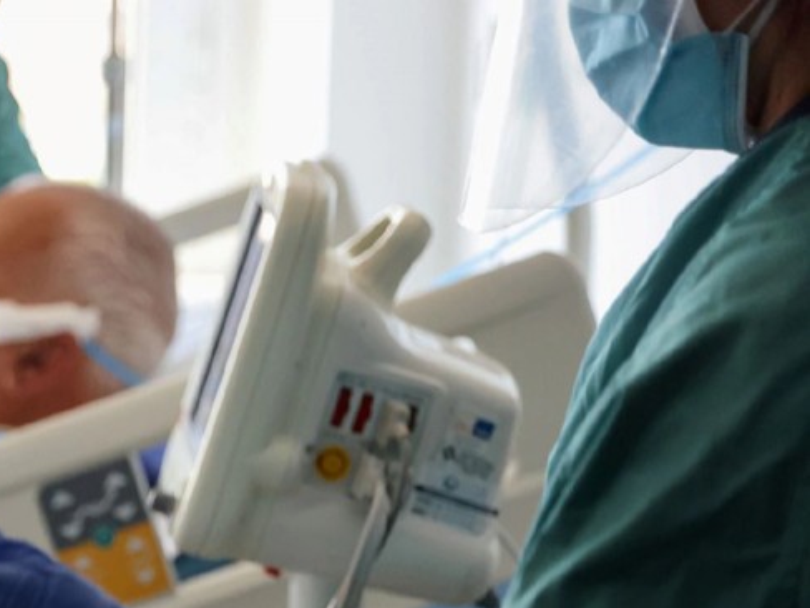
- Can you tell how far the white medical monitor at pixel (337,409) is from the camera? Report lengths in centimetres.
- That's 209.1 cm.
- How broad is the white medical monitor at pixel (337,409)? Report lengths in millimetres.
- 285 mm, roughly.
